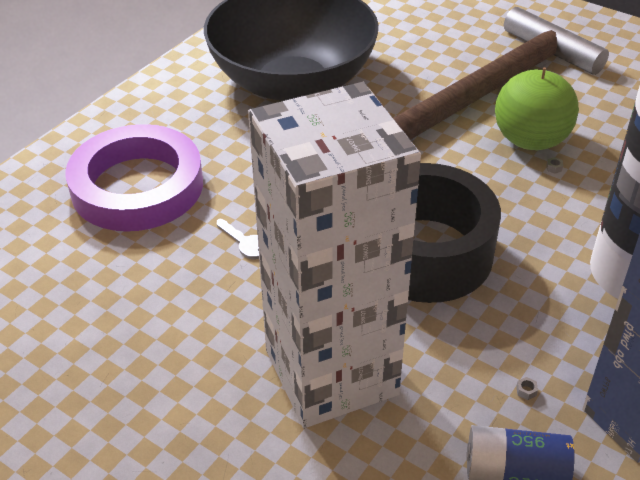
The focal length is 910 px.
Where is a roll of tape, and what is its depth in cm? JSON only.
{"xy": [140, 205], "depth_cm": 72.2}
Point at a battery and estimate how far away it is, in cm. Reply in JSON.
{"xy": [518, 455], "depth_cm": 54.7}
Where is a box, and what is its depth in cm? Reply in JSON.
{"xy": [334, 246], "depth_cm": 49.3}
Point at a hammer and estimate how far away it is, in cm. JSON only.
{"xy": [504, 68], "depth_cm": 86.1}
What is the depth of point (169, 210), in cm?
73.6
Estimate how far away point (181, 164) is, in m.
0.759
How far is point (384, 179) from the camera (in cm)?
47.4
